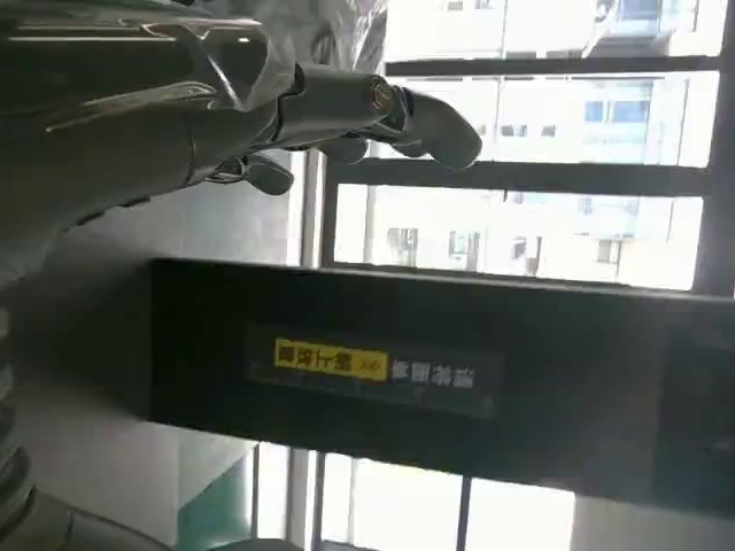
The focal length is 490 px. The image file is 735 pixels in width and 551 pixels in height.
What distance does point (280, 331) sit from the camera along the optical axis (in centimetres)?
38.5

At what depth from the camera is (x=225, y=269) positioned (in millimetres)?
395

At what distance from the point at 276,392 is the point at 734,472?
316mm

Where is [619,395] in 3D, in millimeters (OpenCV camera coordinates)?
(163, 78, 319)

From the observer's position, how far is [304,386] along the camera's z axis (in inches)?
15.10

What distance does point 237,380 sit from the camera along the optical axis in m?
0.40

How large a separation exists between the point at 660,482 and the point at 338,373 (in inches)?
8.96

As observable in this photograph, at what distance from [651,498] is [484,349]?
143 millimetres

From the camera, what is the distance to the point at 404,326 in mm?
356

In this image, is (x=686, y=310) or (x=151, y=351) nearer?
(x=686, y=310)

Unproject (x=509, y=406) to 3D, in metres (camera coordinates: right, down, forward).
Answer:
(0.097, 0.090, 0.338)

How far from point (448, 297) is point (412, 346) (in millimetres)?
44

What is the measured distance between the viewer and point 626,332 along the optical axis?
315 mm

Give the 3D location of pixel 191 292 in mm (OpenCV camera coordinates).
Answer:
(-146, 14, 405)

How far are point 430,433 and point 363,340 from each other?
8.3cm

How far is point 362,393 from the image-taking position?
37.0cm

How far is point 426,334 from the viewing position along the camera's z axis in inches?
13.84

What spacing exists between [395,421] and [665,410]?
178 millimetres

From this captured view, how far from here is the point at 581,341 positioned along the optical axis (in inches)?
12.69
